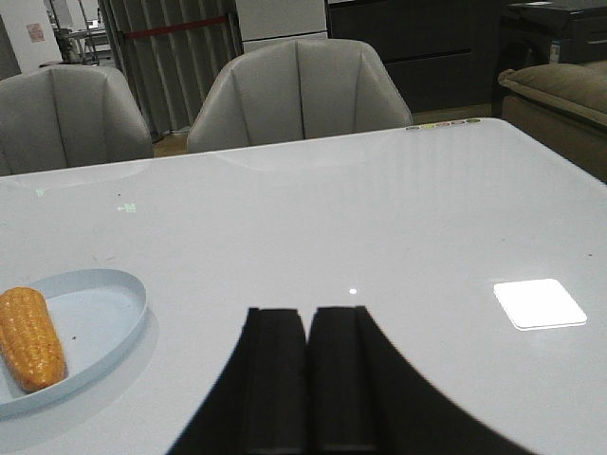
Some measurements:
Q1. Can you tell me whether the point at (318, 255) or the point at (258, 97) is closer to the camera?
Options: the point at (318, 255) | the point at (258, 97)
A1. the point at (318, 255)

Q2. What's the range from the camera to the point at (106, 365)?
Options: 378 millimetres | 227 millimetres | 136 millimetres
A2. 378 millimetres

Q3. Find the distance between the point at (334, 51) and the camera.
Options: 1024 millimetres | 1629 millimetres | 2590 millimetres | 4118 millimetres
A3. 1024 millimetres

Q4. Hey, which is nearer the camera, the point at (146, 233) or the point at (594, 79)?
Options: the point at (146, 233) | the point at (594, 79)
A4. the point at (146, 233)

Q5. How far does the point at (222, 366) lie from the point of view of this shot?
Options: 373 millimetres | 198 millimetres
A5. 373 millimetres

